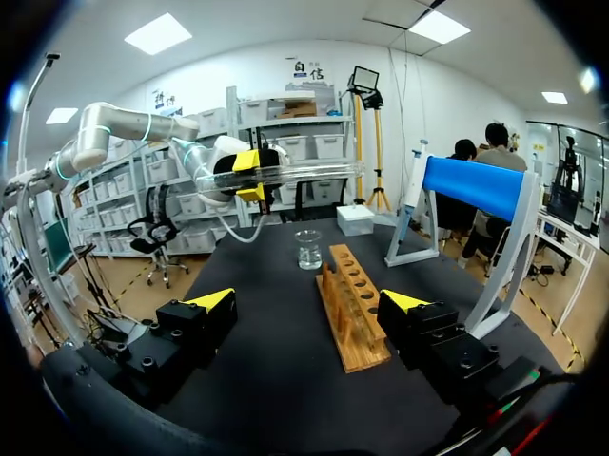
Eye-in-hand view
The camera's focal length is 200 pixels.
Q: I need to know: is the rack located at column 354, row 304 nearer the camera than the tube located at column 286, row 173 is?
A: No
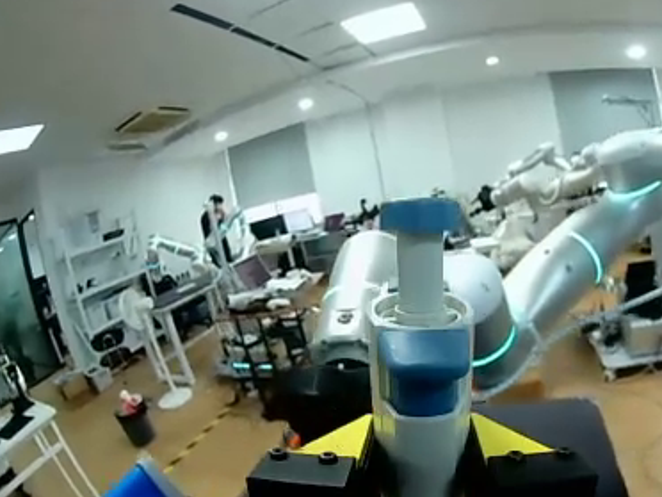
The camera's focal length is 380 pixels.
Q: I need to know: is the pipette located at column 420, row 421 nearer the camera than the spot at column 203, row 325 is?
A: Yes
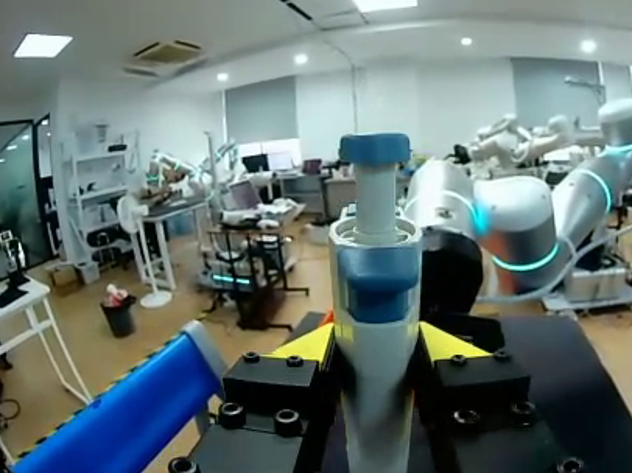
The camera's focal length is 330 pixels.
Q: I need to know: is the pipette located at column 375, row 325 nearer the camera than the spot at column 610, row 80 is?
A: Yes
